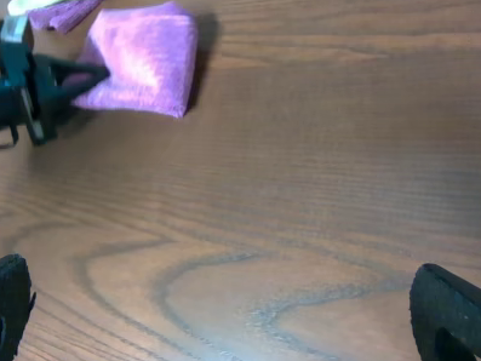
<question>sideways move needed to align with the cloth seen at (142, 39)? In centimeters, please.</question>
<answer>Left 7.8 centimeters.</answer>
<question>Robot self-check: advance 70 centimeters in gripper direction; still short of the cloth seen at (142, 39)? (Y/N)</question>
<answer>N.</answer>
